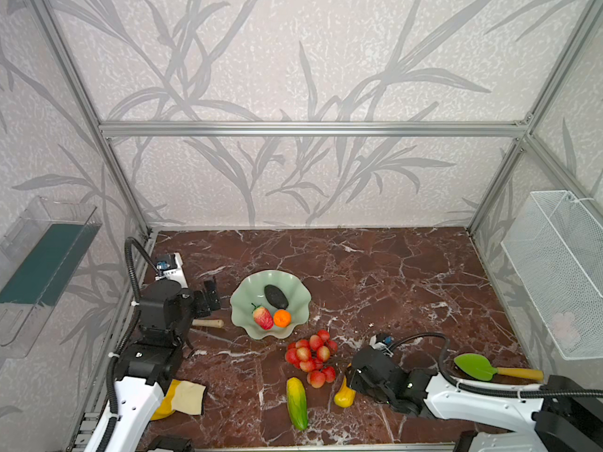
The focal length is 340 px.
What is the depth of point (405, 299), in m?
1.056
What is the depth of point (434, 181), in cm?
114.1
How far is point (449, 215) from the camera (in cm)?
125.4
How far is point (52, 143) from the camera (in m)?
0.808
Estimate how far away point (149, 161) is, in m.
1.060
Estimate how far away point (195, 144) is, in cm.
101.8
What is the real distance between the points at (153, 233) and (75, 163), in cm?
39.9
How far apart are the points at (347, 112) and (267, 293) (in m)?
0.559
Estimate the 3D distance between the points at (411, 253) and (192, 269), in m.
0.736
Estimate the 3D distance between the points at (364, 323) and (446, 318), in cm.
24.5
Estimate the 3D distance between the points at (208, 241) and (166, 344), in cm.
67.6
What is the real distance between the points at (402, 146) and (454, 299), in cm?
49.3
